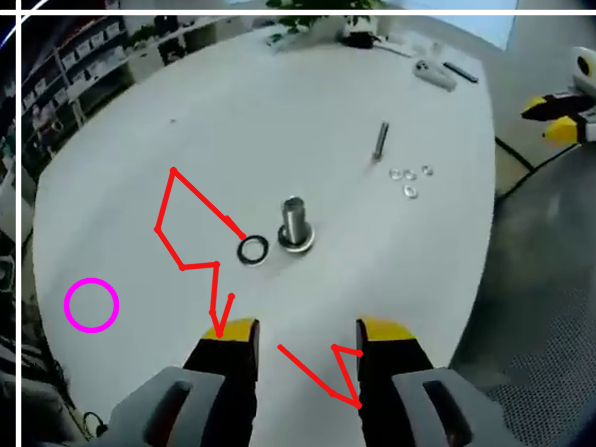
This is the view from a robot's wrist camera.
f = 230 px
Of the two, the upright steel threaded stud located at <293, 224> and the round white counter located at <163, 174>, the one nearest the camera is the upright steel threaded stud.
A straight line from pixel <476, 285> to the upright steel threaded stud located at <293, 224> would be 222 millimetres long.
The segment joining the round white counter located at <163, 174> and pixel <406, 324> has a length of 381 millimetres.
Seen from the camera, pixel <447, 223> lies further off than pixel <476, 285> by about 44 millimetres.
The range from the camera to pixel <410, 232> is 234 millimetres.
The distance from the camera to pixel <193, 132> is 353 millimetres.
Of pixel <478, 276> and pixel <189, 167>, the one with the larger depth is pixel <189, 167>.
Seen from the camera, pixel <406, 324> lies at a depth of 184 millimetres.
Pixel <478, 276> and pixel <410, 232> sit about 107 millimetres from each other.
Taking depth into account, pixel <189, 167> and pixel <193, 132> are 98 millimetres apart.
